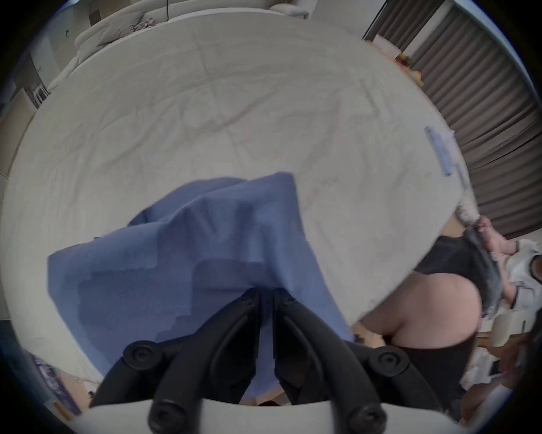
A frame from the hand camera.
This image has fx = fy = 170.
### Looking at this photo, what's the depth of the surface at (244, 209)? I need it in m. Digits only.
0.123

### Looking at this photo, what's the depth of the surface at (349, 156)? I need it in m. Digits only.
0.191

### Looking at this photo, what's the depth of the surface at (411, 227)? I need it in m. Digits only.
0.202

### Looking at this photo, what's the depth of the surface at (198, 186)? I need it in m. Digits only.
0.142

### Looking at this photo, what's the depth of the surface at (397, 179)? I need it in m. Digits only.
0.212

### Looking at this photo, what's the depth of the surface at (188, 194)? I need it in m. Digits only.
0.138

